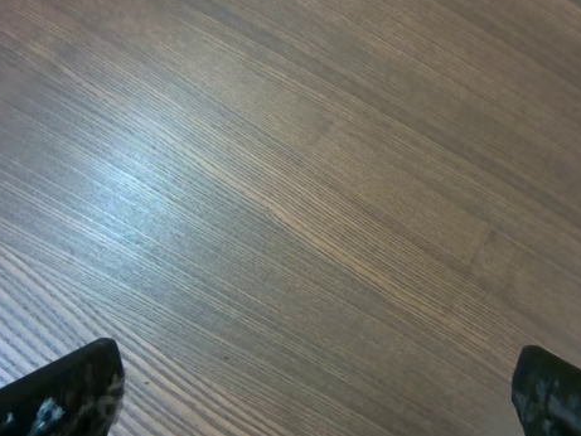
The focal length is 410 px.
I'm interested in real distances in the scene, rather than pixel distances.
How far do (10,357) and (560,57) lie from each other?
539mm

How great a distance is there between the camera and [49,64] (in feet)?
1.106

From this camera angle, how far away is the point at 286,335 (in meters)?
0.302

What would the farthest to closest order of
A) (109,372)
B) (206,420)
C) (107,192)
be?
(107,192) > (206,420) > (109,372)

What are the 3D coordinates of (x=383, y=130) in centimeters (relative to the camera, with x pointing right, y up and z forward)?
(8.2, 7.7, 35.3)

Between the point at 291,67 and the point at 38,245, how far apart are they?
9.50 inches

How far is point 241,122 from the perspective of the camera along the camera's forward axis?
1.118ft

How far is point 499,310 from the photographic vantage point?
12.65 inches

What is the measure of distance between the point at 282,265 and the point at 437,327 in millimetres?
132

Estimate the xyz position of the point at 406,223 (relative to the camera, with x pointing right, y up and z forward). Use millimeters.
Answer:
(97, -5, 333)

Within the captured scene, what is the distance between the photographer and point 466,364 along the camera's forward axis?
0.308m

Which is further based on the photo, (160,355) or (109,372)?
(160,355)

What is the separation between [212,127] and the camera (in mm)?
337

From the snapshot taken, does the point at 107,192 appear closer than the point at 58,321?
No

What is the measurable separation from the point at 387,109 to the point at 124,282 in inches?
10.09

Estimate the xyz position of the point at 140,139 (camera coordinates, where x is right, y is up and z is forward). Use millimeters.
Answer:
(-116, 62, 329)

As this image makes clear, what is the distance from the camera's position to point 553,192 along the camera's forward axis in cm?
35.4

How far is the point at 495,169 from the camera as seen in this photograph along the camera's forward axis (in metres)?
0.354

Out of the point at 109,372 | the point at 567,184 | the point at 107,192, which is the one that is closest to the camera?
the point at 109,372

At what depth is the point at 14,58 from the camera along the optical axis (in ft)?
1.101

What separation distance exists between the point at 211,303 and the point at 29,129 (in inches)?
7.49

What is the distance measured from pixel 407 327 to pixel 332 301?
6.3 cm

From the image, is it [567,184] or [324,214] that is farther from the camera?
[567,184]
